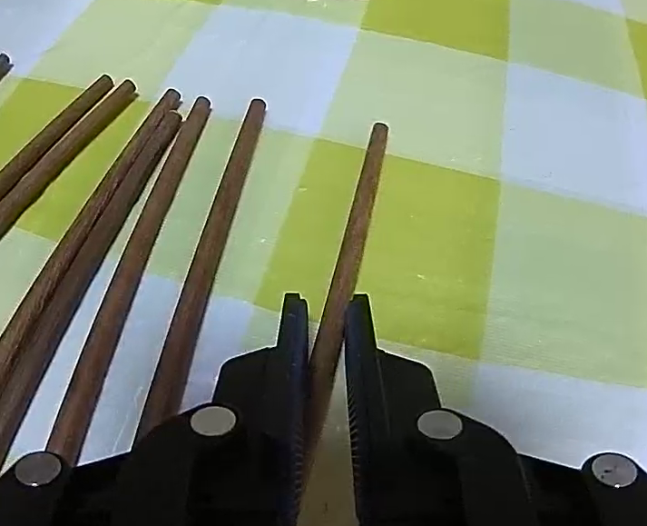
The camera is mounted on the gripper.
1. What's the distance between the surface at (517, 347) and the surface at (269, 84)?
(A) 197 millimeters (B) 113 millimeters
B
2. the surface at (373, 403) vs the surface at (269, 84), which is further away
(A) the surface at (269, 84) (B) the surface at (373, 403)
A
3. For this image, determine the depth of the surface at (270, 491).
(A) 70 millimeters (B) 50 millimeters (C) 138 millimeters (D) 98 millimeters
A
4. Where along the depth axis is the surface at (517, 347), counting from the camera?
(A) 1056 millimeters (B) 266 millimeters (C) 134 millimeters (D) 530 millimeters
C
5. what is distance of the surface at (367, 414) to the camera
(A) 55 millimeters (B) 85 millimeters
B
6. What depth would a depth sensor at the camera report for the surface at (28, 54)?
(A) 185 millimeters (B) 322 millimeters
A
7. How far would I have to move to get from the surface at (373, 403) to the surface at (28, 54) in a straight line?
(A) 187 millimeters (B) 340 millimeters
A
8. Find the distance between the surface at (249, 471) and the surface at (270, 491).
5 millimeters
